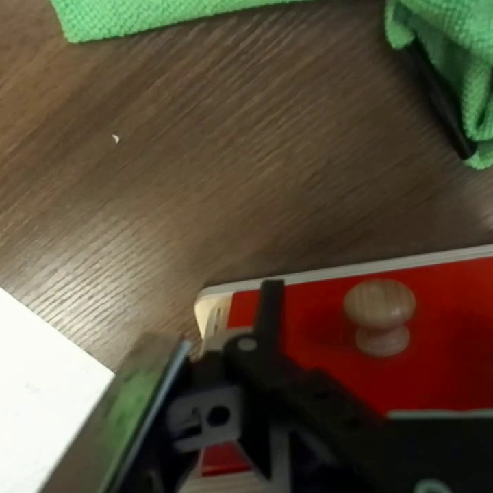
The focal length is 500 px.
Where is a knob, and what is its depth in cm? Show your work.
Position in the image: (378, 305)
Edge pixels: (379, 279), (379, 358)
Span in the image = 358 - 279 = 79 px
Real span ≈ 2.7 cm
Distance = focal length × real span / span in the image = 500 × 2.7 / 79 = 17.1 cm
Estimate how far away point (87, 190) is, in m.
0.204
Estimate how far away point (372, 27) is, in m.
0.177
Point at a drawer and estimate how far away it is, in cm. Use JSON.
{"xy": [459, 335], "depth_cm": 16.5}
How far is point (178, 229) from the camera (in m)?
0.212
